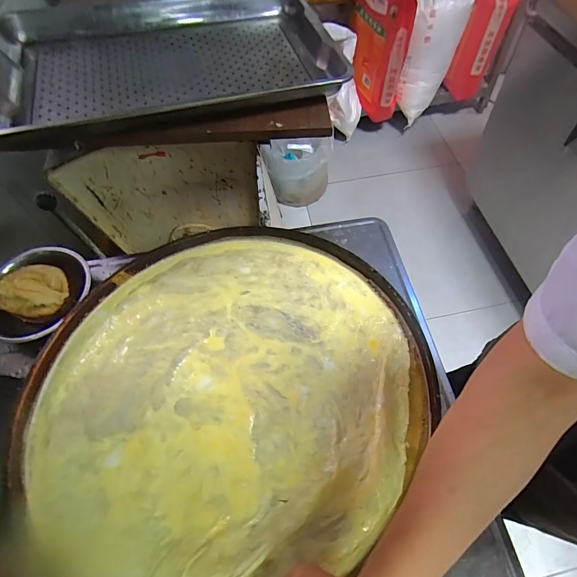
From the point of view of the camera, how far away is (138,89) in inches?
27.49

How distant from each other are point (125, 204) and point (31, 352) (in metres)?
0.349

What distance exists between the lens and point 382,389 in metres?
0.457

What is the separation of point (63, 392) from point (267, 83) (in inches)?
24.10

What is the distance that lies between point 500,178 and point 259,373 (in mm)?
1721

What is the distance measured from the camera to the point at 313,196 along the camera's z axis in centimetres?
182.0

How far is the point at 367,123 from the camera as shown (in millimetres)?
2088

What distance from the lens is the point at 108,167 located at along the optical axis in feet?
2.410

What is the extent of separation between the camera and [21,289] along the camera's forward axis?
0.586m

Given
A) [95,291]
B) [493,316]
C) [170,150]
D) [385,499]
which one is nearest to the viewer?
[385,499]

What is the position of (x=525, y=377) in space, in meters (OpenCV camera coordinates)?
(0.159, 0.060, 0.223)

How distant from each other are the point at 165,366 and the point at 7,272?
323 millimetres

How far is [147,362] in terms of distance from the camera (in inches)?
20.86

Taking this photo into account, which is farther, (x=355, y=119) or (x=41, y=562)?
(x=355, y=119)

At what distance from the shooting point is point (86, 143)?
0.635 meters

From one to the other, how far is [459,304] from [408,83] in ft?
3.953

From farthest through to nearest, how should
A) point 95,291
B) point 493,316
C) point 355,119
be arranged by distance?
point 355,119 > point 493,316 > point 95,291

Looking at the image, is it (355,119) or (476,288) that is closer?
(476,288)

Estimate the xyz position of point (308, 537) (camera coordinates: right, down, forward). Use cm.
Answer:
(2.4, 27.8, 38.8)

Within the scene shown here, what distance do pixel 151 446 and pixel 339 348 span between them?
0.891 feet

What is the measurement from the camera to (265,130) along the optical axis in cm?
63.6

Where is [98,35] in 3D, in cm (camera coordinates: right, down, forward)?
(-39.3, -53.1, 82.4)

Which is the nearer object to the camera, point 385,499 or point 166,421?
point 385,499
